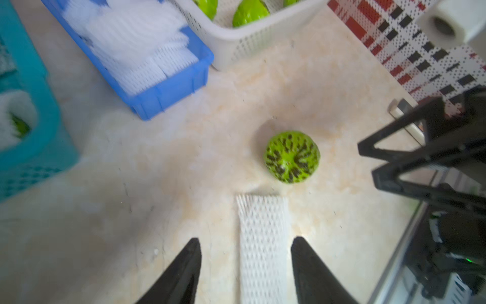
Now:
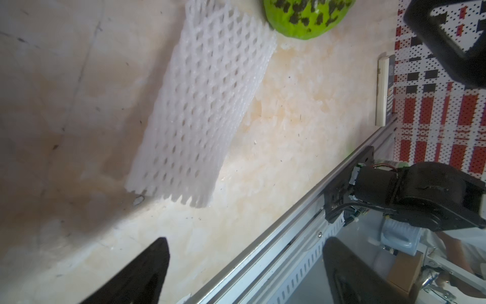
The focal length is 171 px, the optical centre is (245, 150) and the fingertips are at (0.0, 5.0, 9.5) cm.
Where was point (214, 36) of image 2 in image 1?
[254, 219]
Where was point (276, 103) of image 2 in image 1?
[308, 216]
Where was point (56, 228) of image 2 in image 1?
out of view
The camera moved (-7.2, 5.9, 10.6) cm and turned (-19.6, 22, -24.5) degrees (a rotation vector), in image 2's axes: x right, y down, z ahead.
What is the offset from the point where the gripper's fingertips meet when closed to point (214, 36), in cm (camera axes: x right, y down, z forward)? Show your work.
In image 1: (254, 219)
Lens distortion: small, but non-square pixels can throw off triangulation
Depth by eye ≈ 13.2 cm
Right of the camera ≈ -2.4 cm
Down from the camera ≈ -8.3 cm
Offset = (right, down, depth) - fingertips = (-2.4, -8.3, 13.2) - (0.0, 5.0, 9.5) = (-2.4, -13.3, 3.7) cm
If I closed now, would that point be between the fingertips? no
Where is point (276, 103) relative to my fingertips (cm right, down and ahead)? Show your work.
In image 1: (308, 216)
Lens distortion: small, but non-square pixels can throw off triangulation
Depth by eye ≈ 18.9 cm
Right of the camera ≈ 3.4 cm
Down from the camera ≈ -4.9 cm
Offset = (right, down, depth) - fingertips = (3.4, -4.9, 18.9) - (0.0, 5.0, 9.5) = (3.4, -9.9, 9.4) cm
If I closed now, would that point be between the fingertips? no
